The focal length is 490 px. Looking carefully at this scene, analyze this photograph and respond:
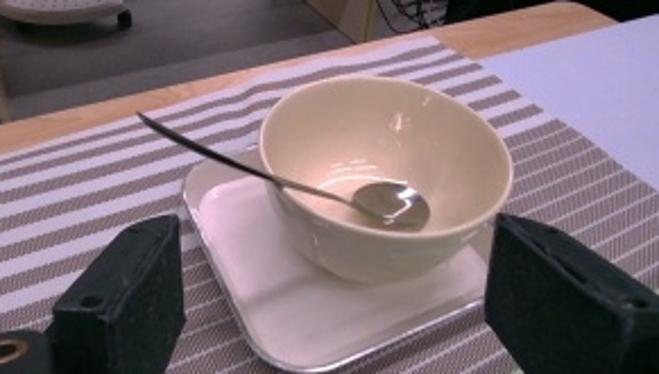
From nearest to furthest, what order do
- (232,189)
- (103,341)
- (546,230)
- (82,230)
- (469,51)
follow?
1. (103,341)
2. (546,230)
3. (82,230)
4. (232,189)
5. (469,51)

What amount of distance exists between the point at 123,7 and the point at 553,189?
159.4 centimetres

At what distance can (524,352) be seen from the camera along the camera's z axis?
0.088 meters

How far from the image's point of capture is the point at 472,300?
24.9cm

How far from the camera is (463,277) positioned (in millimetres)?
267

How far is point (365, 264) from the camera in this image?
0.714ft

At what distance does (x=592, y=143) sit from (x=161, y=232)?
36.4 cm

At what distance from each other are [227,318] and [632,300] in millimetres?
193

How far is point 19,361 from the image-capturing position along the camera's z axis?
5.8 cm

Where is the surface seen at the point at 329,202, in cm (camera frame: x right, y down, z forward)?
(-0.1, 1.0, 28.7)

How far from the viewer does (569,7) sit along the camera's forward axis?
60.6 cm

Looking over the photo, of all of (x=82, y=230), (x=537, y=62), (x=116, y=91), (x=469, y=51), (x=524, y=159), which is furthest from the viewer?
(x=116, y=91)

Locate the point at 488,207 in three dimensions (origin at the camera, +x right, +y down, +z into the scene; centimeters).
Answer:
(7.0, 1.0, 22.7)

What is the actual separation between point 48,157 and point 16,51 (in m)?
1.436

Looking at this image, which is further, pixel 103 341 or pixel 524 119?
pixel 524 119

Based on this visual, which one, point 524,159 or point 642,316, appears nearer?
point 642,316

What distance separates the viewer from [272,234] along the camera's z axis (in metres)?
0.275

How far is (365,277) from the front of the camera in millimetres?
230

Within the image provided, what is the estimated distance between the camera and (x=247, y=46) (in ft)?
5.232

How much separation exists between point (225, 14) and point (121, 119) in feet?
4.938

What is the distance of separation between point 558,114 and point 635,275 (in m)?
0.156

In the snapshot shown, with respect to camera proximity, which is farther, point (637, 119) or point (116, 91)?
point (116, 91)

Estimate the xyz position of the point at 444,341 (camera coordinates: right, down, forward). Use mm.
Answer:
(56, 75, 240)
